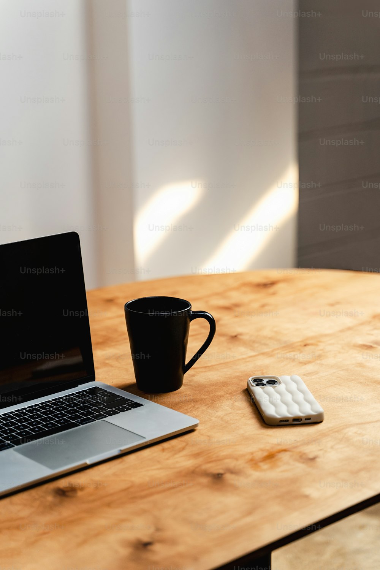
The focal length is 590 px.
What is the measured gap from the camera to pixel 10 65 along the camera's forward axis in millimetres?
2355

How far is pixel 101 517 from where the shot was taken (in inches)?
22.2

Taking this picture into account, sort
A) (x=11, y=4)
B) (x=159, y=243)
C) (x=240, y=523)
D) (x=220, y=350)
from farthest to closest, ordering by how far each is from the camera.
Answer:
(x=159, y=243)
(x=11, y=4)
(x=220, y=350)
(x=240, y=523)

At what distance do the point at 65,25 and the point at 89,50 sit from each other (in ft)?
0.47

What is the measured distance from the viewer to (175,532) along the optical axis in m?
0.54

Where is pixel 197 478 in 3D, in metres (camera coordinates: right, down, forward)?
(0.01, 0.21, 0.63)

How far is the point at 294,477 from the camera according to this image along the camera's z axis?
627 millimetres

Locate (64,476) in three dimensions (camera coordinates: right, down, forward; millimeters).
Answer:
(-135, 206, 640)

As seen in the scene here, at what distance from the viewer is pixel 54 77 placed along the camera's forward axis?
248cm

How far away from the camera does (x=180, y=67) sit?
2.65m

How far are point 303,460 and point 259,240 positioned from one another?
8.19 feet

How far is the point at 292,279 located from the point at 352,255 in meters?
1.57

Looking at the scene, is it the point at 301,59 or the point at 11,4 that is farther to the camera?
the point at 301,59

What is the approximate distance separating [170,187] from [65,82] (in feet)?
2.09

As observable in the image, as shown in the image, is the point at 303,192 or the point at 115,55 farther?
the point at 303,192

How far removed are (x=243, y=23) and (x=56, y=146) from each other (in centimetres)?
108

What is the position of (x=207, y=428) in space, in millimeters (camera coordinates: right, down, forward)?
(22, 180, 745)

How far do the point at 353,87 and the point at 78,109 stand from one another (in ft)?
4.21

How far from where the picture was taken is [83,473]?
2.11 ft

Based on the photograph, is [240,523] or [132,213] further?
[132,213]

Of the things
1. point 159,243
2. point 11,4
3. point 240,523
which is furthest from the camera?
point 159,243

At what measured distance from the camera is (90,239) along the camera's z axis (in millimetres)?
2719

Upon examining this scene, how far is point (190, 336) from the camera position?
110cm
